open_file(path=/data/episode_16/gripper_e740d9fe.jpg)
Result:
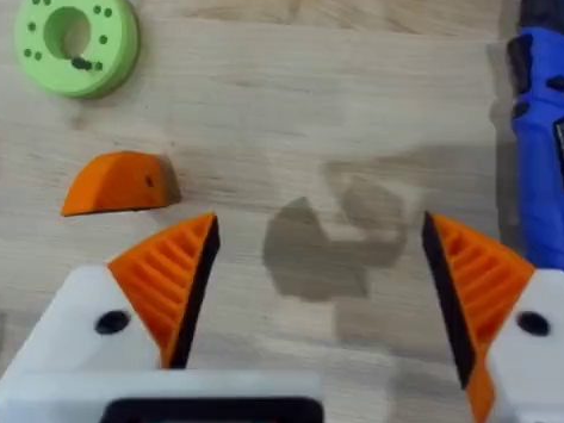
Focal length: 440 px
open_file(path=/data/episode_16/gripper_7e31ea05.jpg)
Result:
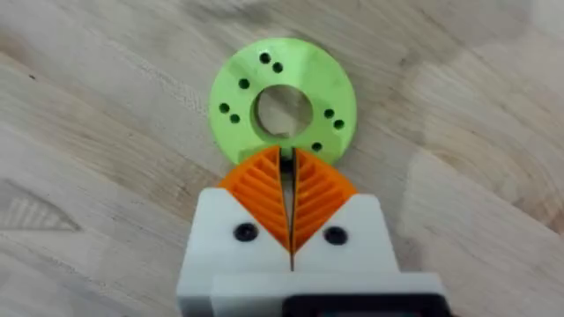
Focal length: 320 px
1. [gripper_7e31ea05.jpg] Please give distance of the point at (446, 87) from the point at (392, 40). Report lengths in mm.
47
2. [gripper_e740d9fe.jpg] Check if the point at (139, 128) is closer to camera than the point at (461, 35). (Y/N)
N.
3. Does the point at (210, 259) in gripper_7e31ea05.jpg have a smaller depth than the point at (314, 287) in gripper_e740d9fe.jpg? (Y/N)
Y.
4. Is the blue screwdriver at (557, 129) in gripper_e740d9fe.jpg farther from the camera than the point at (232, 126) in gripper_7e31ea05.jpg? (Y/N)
Y.
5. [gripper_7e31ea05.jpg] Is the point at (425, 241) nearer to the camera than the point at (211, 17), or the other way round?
point at (211, 17)
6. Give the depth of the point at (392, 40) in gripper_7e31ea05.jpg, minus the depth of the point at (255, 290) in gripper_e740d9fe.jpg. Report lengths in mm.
-127
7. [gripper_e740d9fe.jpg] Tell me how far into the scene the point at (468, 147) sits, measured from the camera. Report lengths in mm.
291
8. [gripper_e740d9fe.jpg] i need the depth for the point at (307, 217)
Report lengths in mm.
317
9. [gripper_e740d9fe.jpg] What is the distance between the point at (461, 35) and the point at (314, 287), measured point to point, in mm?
205
